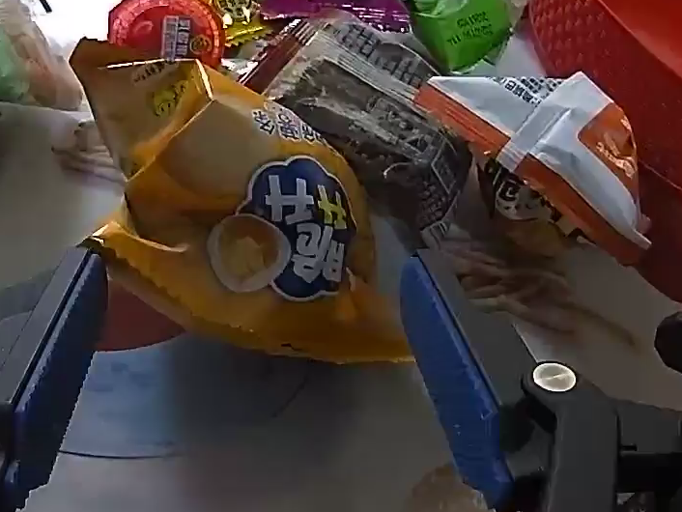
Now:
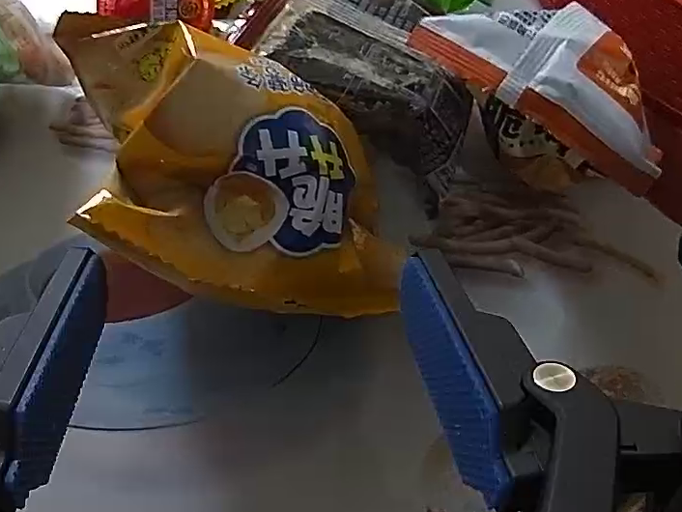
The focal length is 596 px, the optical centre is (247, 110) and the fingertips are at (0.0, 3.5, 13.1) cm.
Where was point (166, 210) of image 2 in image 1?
[171, 245]
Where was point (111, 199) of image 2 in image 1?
[119, 229]
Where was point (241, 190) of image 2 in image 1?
[245, 232]
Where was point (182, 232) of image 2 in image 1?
[186, 268]
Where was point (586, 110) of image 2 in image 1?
[584, 180]
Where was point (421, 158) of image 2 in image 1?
[418, 214]
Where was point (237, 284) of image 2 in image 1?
[236, 323]
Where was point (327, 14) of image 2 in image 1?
[338, 65]
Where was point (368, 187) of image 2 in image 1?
[367, 239]
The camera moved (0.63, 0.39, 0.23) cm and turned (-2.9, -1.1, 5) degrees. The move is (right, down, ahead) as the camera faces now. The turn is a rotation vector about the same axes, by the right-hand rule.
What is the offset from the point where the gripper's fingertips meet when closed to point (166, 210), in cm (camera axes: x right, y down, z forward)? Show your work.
Same point in image 1: (171, 245)
Lens distortion: small
Corrected for the turn = (171, 245) rotated by (2.9, 1.1, -5) degrees = (194, 219)
Parallax in x = 194 - 166 = 28 px
Pixels from centre = 194 - 247 = -53 px
Depth = (focal length × move right - pixels from centre × move ahead) / parallax = (596 × 0.63 - (-53) × 0.23) / 28 = (375.48 - (-12.19)) / 28 = 387.67 / 28 = 13.8 cm
Right of the camera = (x - centre x) × depth / focal length = (166 - 247) × 13.8 / 596 = -1.9 cm
Down from the camera = (y - centre y) × depth / focal length = (210 - 110) × 13.8 / 596 = 2.3 cm
Offset = (right, down, depth) - fingertips = (-1.9, 2.3, 13.8) - (0.0, 3.5, 13.1) = (-1.9, -1.2, 0.7) cm
Between the fingers? maybe
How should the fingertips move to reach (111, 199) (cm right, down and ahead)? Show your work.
Same point in image 1: (119, 229)
Lens distortion: small
Corrected for the turn = (119, 229) rotated by (2.9, 1.1, -5) degrees = (141, 208)
Parallax in x = 141 - 111 = 30 px
Pixels from centre = 141 - 247 = -106 px
Depth = (focal length × move right - pixels from centre × move ahead) / parallax = (596 × 0.63 - (-106) × 0.23) / 30 = (375.48 - (-24.38)) / 30 = 399.86 / 30 = 13.3 cm
Right of the camera = (x - centre x) × depth / focal length = (111 - 247) × 13.3 / 596 = -3.0 cm
Down from the camera = (y - centre y) × depth / focal length = (199 - 110) × 13.3 / 596 = 2.0 cm
Offset = (right, down, depth) - fingertips = (-3.0, 2.0, 13.3) - (0.0, 3.5, 13.1) = (-3.0, -1.5, 0.2) cm
Between the fingers? maybe
